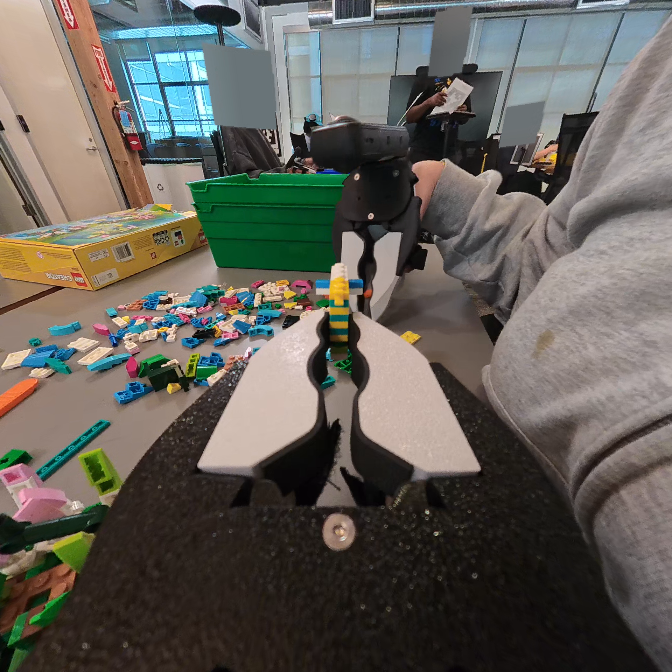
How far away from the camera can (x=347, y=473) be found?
176mm

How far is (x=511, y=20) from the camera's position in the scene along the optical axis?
4.469m

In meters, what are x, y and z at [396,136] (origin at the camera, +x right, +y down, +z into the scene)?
(0.051, -0.170, 0.240)

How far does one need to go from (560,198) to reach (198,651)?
0.347 m

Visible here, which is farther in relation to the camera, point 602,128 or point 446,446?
point 602,128

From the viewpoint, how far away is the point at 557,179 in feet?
6.873

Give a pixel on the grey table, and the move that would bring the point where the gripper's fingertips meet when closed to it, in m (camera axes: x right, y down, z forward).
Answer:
[91, 407], offset (-0.193, 0.066, 0.078)

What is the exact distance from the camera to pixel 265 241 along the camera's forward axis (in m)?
0.444

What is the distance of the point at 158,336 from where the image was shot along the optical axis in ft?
1.009

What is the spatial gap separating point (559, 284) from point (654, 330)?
0.187ft

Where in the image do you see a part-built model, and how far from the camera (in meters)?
(32, 527), 0.109 meters

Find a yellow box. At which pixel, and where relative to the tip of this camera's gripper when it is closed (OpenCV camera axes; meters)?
(98, 247), offset (-0.338, -0.116, 0.257)

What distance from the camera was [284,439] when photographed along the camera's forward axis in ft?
0.228

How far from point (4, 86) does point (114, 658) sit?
513.5cm

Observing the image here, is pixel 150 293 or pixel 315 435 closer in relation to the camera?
pixel 315 435

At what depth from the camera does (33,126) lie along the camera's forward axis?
124.74 inches

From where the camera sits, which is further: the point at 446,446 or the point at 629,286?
the point at 629,286

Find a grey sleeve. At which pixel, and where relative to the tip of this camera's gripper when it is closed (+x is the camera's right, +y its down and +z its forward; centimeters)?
[582, 291], offset (13.1, -1.5, 0.7)

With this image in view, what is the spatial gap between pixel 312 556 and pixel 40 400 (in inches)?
11.68

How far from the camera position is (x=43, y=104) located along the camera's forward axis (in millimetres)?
3233

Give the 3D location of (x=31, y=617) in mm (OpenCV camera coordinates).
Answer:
(-104, 96, 96)
